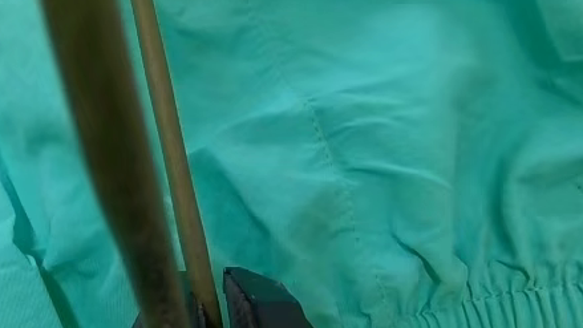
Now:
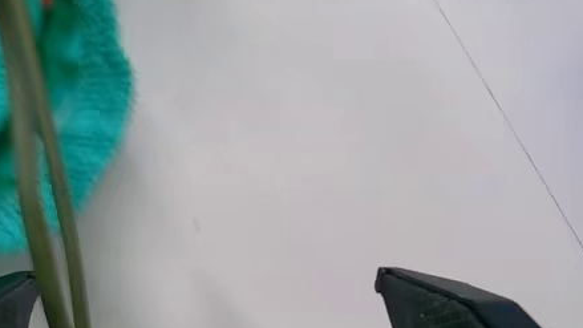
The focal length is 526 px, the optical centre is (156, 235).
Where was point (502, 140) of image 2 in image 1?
out of view
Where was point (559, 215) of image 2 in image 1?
out of view
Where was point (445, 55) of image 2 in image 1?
out of view
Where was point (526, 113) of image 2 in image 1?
out of view
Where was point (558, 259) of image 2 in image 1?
out of view
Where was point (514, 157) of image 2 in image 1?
out of view
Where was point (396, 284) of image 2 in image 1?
on the gripper
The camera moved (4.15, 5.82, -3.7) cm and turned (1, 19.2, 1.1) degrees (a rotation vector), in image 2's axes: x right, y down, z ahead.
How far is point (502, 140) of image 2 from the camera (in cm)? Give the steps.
Same point in image 1: out of view, so can't triangulate
Depth by eye ≈ 27.5 cm
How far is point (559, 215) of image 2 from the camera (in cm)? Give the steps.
Same point in image 1: out of view, so can't triangulate
Depth by eye ≈ 28.1 cm
